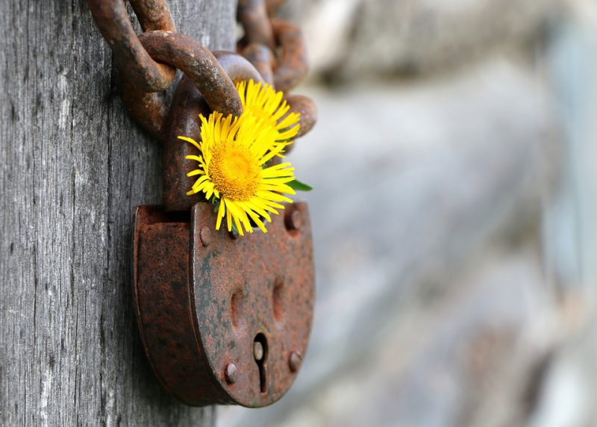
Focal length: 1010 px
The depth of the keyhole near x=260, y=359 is 300 mm.
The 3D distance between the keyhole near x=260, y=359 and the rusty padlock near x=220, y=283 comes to 33 mm.
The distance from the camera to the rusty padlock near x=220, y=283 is 281 mm.
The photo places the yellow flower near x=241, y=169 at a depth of 276 mm.
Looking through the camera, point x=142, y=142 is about 284 mm away.
